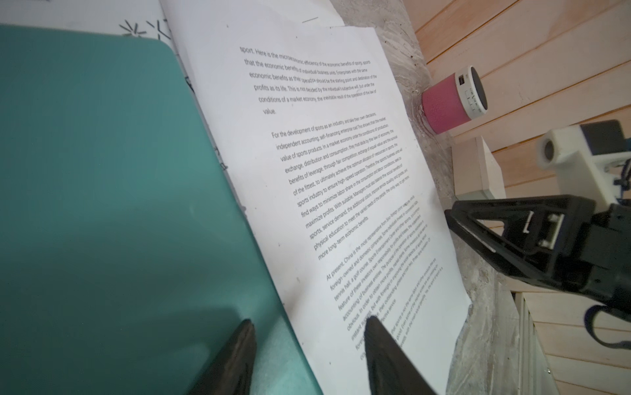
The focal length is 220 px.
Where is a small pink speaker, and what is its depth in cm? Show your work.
Location: (454, 100)
Opposite edges: (444, 79), (463, 122)
Size in the image = √((463 - 444)² + (122 - 79)²) = 47 px
Real size ≈ 5.9 cm
Depth = focal length × real size / size in the image = 220 × 5.9 / 47 = 27.6 cm
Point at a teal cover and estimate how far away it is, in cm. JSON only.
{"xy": [134, 276], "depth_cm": 7.8}
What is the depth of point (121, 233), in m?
0.078
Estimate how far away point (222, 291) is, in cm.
9.5
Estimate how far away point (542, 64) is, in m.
0.325
